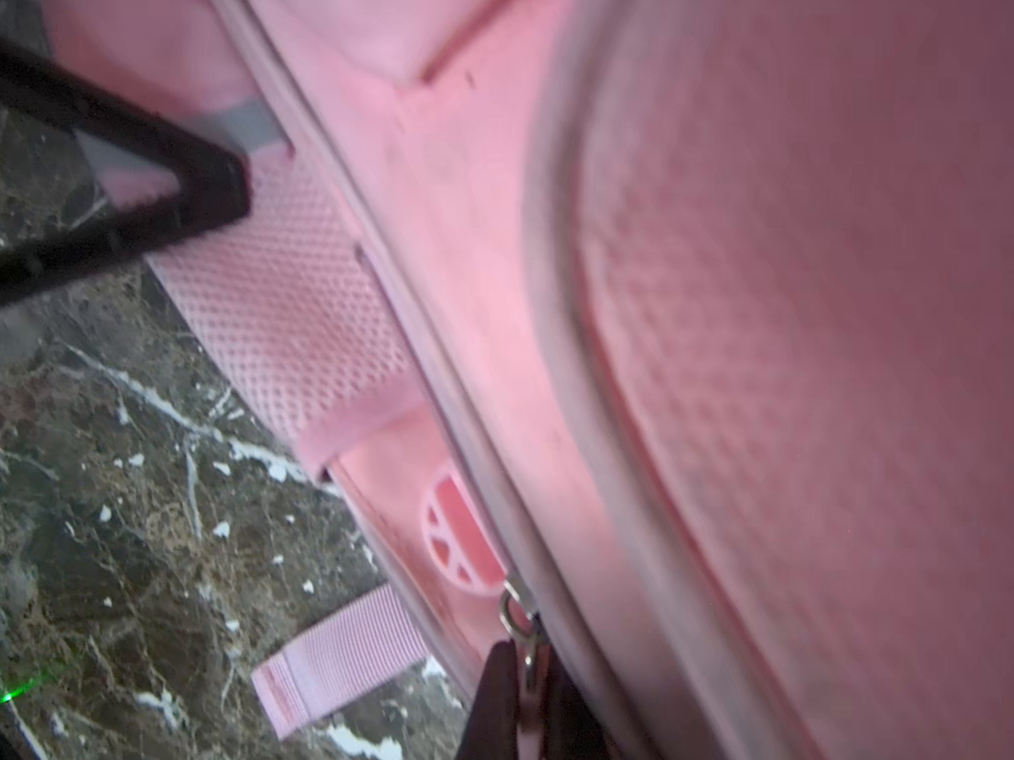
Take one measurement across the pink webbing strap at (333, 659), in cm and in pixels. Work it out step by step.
Physical span ≈ 2.9 cm
Edge pixels: (314, 626), (356, 698)
Span in pixels = √((356 − 314)² + (698 − 626)²) = 83 px
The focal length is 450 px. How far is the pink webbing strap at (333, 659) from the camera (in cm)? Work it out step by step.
Depth = focal length × physical span ÷ span in pixels = 450 × 2.9 ÷ 83 = 15.7 cm
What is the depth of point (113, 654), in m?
0.200
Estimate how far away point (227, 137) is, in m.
0.111
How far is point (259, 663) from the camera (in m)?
0.175
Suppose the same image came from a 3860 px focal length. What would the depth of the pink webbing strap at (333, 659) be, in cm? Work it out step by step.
Depth = focal length × physical span ÷ span in pixels = 3860 × 2.9 ÷ 83 = 134.9 cm
